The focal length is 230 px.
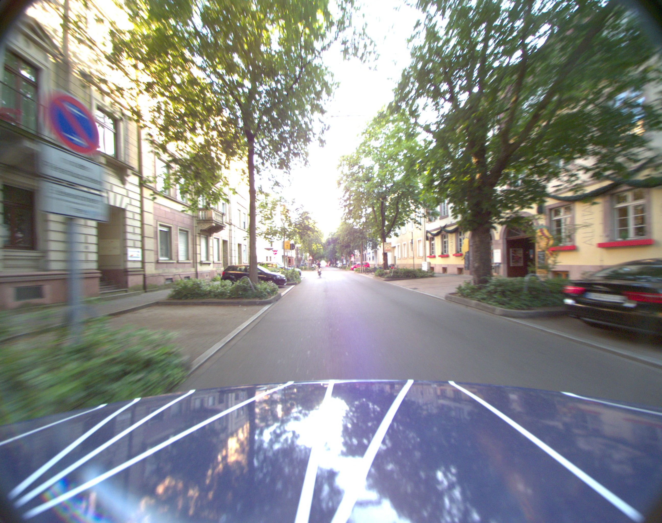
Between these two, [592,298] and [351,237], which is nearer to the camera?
[592,298]

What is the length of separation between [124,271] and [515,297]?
1444cm

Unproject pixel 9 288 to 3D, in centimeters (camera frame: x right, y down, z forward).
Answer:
(-865, 65, 622)

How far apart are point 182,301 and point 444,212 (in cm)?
2186

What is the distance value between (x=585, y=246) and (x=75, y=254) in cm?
1965

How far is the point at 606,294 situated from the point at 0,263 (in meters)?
13.9

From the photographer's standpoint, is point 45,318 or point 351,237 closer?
point 45,318

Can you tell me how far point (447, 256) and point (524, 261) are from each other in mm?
6385

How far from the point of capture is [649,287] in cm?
372

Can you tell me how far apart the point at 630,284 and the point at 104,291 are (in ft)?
49.3

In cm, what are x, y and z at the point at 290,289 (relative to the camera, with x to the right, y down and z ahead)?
(-261, 158, 1452)

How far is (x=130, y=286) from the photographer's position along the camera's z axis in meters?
10.0

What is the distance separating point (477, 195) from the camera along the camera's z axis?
302 inches

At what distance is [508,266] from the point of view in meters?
14.6

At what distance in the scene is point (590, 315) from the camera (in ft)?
13.7

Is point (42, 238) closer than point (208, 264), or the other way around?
point (42, 238)

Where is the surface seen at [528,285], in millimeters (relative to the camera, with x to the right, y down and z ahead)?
(5854, 653, 6951)

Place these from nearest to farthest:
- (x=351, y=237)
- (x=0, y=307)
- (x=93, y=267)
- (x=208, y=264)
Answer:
1. (x=0, y=307)
2. (x=93, y=267)
3. (x=208, y=264)
4. (x=351, y=237)

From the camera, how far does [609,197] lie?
29.9ft

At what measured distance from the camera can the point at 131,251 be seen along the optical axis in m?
10.2

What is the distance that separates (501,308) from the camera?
649 centimetres

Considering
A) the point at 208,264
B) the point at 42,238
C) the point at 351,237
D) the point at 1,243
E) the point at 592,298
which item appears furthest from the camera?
the point at 351,237

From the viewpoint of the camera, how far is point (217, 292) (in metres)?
9.52
